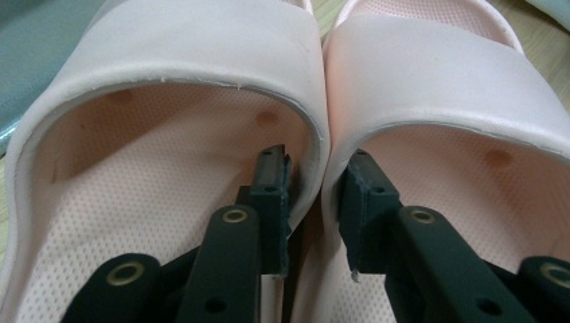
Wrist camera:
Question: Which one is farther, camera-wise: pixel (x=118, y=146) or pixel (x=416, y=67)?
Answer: pixel (x=118, y=146)

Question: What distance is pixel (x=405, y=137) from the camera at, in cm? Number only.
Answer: 15.9

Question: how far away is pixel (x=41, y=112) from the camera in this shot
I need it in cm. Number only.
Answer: 7.7

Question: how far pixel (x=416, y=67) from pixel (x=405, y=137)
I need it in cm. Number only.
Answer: 6.7

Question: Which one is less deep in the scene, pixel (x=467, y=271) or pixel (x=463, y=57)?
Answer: pixel (x=467, y=271)

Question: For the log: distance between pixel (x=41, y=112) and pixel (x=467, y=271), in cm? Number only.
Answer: 10.7

